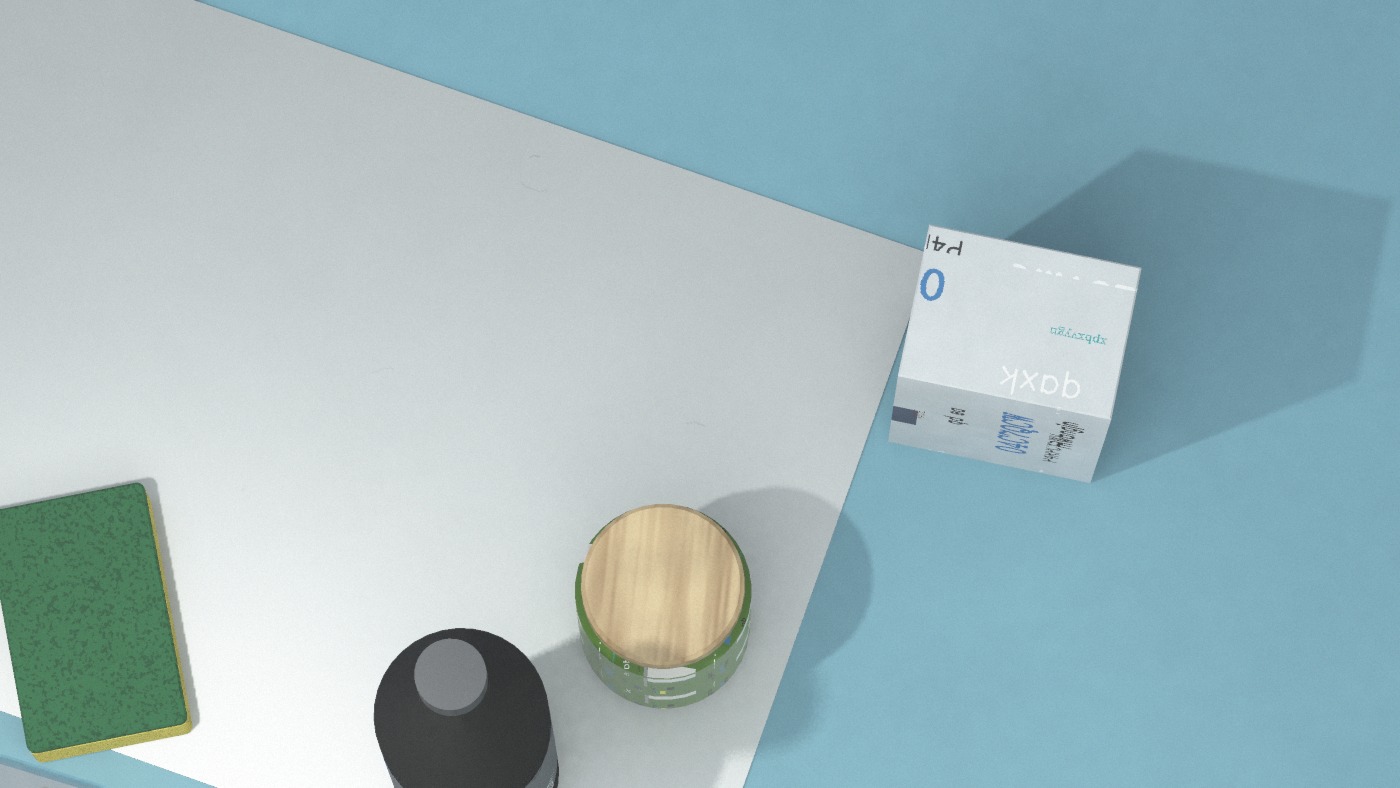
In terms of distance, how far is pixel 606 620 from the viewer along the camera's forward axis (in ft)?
9.098

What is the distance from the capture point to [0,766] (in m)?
3.583

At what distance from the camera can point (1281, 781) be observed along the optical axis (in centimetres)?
288.0

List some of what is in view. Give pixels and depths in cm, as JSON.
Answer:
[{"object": "sponge", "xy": [90, 624], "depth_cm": 285.6}, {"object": "bottle", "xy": [465, 715], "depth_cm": 260.7}]

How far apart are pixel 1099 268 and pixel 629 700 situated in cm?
30.8

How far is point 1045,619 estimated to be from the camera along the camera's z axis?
2895 millimetres

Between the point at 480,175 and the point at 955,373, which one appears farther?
the point at 480,175

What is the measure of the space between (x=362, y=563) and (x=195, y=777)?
126mm

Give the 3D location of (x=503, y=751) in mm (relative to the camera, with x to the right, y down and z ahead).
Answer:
(-84, 153, 2669)

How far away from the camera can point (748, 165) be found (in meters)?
2.937

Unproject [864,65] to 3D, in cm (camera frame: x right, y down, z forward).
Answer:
(7.8, -15.5, 294.7)

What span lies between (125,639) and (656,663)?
25.8cm

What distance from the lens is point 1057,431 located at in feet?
9.203

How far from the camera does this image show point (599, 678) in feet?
9.451

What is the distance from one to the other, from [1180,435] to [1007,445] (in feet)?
0.321

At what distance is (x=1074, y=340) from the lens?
2761mm
